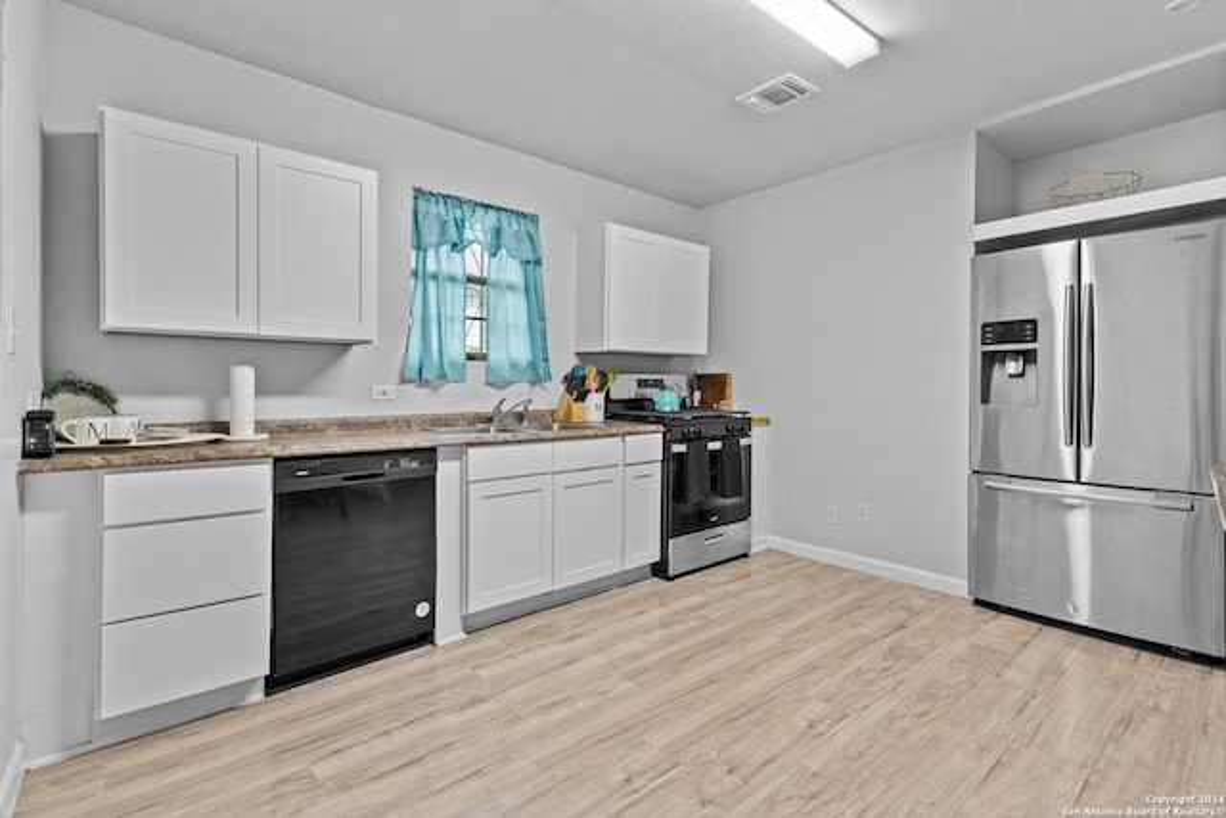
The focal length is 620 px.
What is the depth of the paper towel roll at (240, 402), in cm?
263.7
